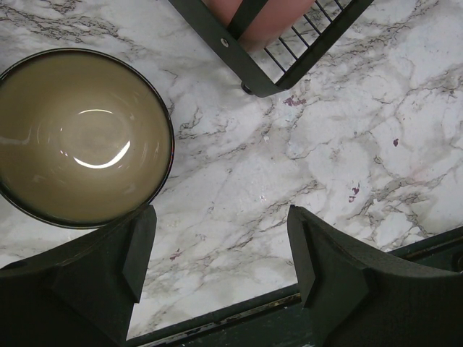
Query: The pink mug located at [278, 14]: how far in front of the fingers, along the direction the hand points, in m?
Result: 0.123 meters
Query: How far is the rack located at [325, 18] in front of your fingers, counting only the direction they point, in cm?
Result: 24.1 centimeters
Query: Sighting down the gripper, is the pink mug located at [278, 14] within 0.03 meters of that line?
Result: No
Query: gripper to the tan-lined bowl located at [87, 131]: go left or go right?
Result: Left
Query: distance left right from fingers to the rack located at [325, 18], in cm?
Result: Right: 10.5 centimeters
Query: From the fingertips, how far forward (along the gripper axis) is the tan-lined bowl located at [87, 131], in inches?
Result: 4.1 inches
